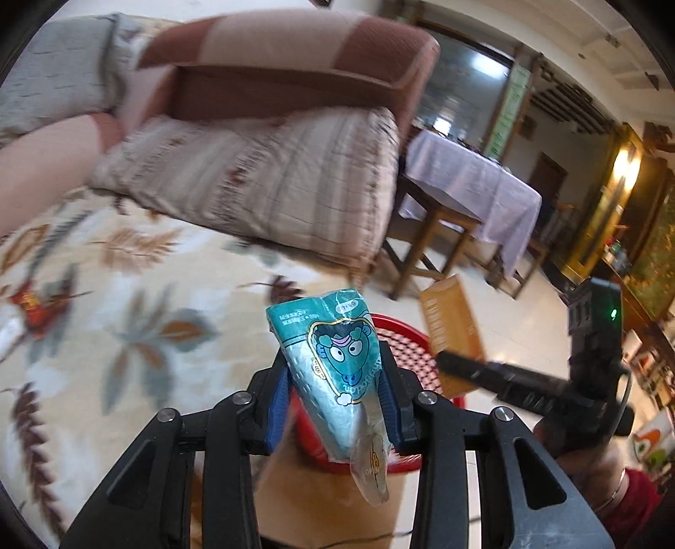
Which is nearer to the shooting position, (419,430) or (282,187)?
(419,430)

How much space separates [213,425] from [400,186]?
1.23 metres

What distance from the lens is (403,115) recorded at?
0.47m

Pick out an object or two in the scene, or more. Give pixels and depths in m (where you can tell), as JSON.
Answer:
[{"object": "striped cushion", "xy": [274, 182], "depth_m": 0.414}, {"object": "orange box", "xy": [452, 325], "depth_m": 0.207}, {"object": "teal snack wrapper", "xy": [344, 372], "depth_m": 0.102}, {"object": "leaf-patterned blanket", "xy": [127, 296], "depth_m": 0.250}, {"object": "red mesh basket", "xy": [405, 338]}]

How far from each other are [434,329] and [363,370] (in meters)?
0.13

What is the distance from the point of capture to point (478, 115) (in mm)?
2404

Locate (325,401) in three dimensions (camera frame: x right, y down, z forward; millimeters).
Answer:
(-4, 46, 93)

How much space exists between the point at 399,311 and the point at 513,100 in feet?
9.50

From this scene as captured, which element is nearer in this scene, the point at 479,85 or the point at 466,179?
the point at 466,179

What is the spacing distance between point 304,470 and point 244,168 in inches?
19.08

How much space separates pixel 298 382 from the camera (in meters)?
0.10

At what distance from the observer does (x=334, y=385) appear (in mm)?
97

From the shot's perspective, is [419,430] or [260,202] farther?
[260,202]

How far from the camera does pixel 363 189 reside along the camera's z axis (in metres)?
0.39

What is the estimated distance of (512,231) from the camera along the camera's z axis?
1483 millimetres

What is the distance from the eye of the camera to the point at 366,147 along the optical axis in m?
0.40

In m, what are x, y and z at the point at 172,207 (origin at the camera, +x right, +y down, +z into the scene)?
(-0.316, -0.142, 0.415)

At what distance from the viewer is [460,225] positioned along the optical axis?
3.159ft
